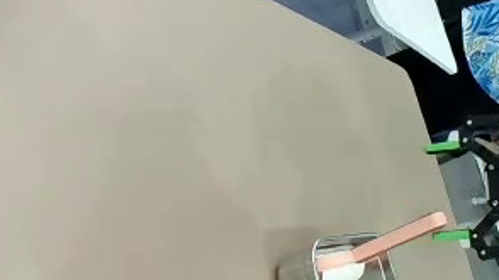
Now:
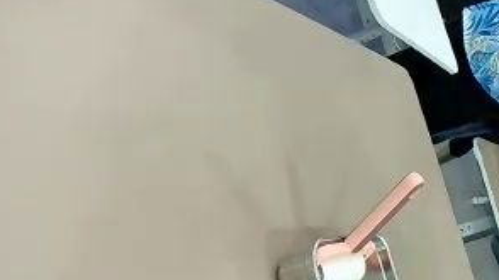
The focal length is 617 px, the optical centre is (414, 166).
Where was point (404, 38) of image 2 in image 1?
[404, 38]
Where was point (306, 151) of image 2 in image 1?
[305, 152]
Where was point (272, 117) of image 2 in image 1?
[271, 118]
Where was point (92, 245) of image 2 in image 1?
[92, 245]
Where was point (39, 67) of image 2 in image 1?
[40, 68]
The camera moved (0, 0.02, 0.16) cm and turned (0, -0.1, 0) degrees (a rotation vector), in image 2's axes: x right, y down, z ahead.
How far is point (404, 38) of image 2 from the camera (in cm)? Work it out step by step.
In image 1: (404, 38)
Lens distortion: small
Corrected for the turn = (404, 38) rotated by (0, 0.1, 0) degrees = (405, 38)
Disparity in x = 405 - 404 = 1 px, too small to triangulate
Depth by eye ≈ 140.3 cm
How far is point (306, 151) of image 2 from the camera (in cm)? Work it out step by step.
In image 1: (305, 152)
Lens distortion: small
Corrected for the turn = (305, 152) rotated by (0, 0.1, 0) degrees = (306, 152)
Disparity in y = 152 - 151 = 1 px, too small to triangulate
Depth by eye ≈ 76.2 cm
